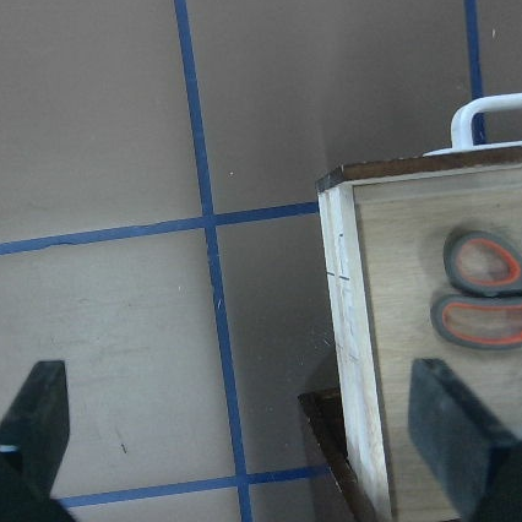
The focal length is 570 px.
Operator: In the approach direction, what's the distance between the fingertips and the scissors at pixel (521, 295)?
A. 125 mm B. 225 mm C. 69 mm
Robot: B. 225 mm
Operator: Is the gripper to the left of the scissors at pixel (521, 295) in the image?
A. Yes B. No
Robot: A. Yes
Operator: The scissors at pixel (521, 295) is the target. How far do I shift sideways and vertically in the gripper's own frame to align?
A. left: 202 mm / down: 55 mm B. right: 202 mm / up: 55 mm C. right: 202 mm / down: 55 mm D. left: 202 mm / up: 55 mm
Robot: C. right: 202 mm / down: 55 mm
